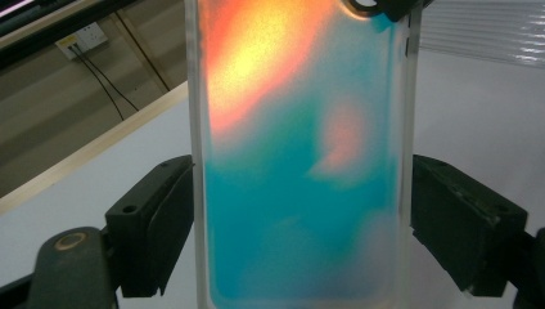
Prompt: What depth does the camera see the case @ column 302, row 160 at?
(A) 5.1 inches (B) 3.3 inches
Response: B

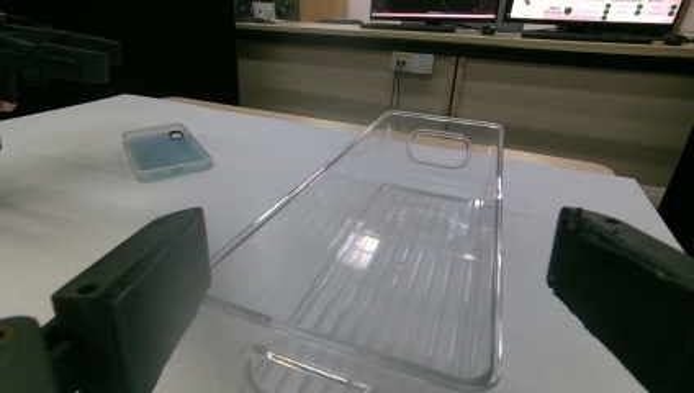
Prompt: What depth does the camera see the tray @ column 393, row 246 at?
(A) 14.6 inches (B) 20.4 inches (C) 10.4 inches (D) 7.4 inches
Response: C

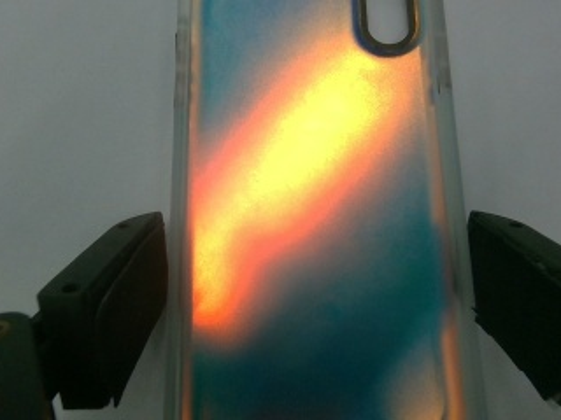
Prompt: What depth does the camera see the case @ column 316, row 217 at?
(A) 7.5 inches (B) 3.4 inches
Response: B

